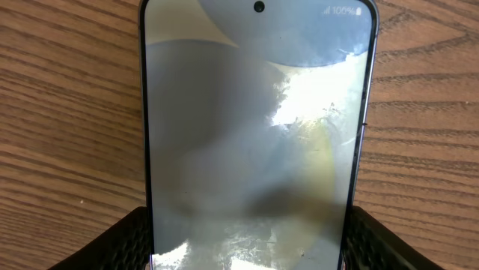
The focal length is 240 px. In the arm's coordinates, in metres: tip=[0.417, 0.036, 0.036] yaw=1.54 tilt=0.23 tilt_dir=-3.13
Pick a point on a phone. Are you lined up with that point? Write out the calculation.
Phone: pixel (254, 112)
Going straight down, the gripper lands at: (237, 221)
Gap right in the image ≈ 0.006 m
Gap up in the image ≈ 0.044 m
Image right, in the arm's axes = (cos(yaw), sin(yaw)) = (cos(1.54), sin(1.54)) = (0.031, 1.000)
Image up, in the arm's axes = (-sin(yaw), cos(yaw)) = (-1.000, 0.031)
Move = gap right × image right + gap up × image up = 0.006 × (0.031, 1.000) + 0.044 × (-1.000, 0.031) = (-0.044, 0.007) m
New position = tip + move = (0.417, 0.036) + (-0.044, 0.007) = (0.373, 0.043) m
Distance to move = √((-0.044)² + 0.007²) = 0.045 m
Lined up (within 0.02 m)? 0.045 ≥ 0.02, so no
